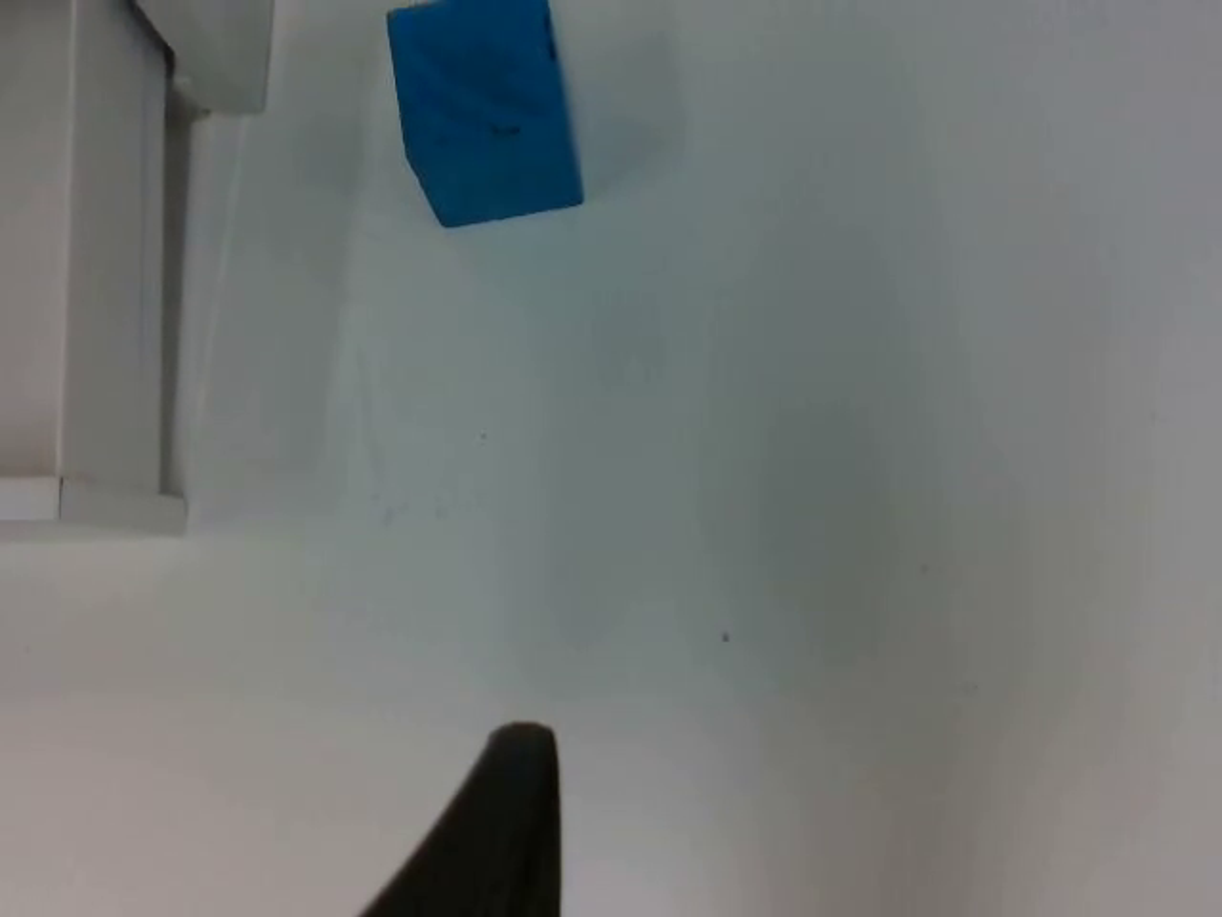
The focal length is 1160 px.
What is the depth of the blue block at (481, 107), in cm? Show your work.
Physical span ≈ 5.0 cm
Edges: (401, 121), (565, 93)
Apparent span = √((565 - 401)² + (121 - 93)²) = 166 px
Depth = focal length · physical span / apparent span = 1160 · 5.0 / 166 = 34.9 cm
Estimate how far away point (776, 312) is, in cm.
37.9
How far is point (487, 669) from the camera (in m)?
0.358
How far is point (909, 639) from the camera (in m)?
0.351
